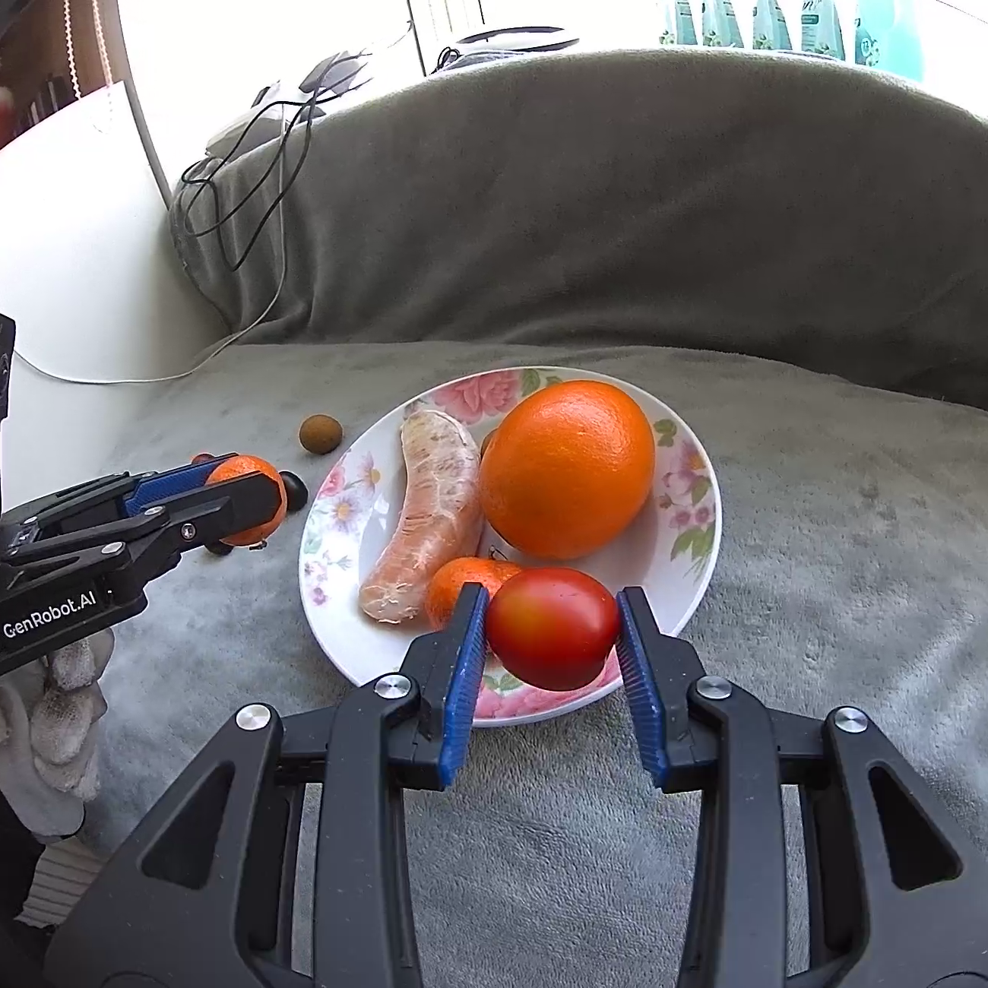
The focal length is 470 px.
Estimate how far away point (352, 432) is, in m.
0.282
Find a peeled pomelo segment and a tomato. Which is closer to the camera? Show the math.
Peeled pomelo segment: pixel (439, 526), depth ≈ 18.6 cm
Tomato: pixel (549, 622), depth ≈ 10.4 cm
Compare the depths: 10.4 < 18.6
Answer: tomato
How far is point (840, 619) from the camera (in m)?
0.158
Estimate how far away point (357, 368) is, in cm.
33.0
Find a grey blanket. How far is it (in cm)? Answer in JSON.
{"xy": [908, 568], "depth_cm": 16.3}
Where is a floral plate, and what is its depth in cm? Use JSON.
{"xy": [667, 550], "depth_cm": 17.3}
